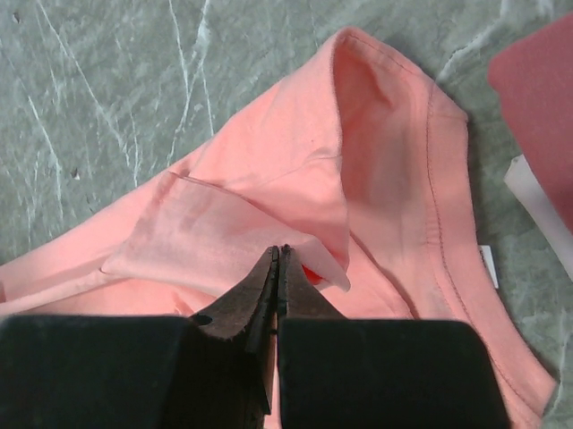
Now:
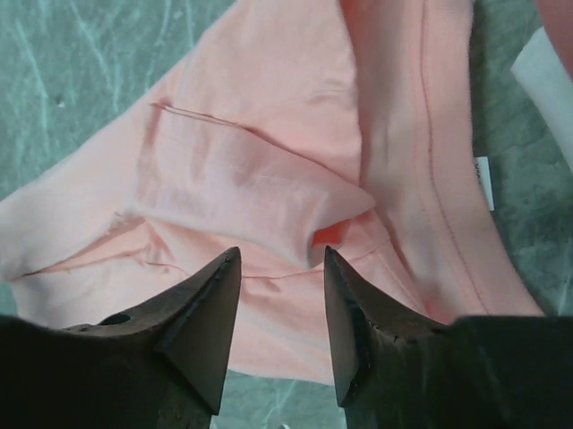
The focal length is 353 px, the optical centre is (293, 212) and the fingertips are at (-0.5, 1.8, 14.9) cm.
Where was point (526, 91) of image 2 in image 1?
[515, 194]
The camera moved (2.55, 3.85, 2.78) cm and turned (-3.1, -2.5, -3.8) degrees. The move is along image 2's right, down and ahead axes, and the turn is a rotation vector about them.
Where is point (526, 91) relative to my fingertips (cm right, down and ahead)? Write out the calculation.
Same point in image 1: (515, 194)
Lens distortion: small
Corrected for the turn = (515, 194) rotated by (3.1, 2.5, 3.8) degrees = (539, 190)
Parallax in y = 190 - 91 = 99 px
Pixels from centre = 190 - 212 = -22 px
Depth = (focal length · move down - pixels from centre · move ahead) / parallax = (353 · 3.85 - (-22) · 2.78) / 99 = (1359.05 - (-61.16)) / 99 = 1420.21 / 99 = 14.3 cm
Right of the camera ≈ 9.6 cm
Down from the camera ≈ -5.0 cm
Offset = (right, down, depth) - fingertips = (9.6, -5.0, 14.3) - (-0.5, 1.8, 14.9) = (10.1, -6.8, -0.6) cm
Between the fingers? no
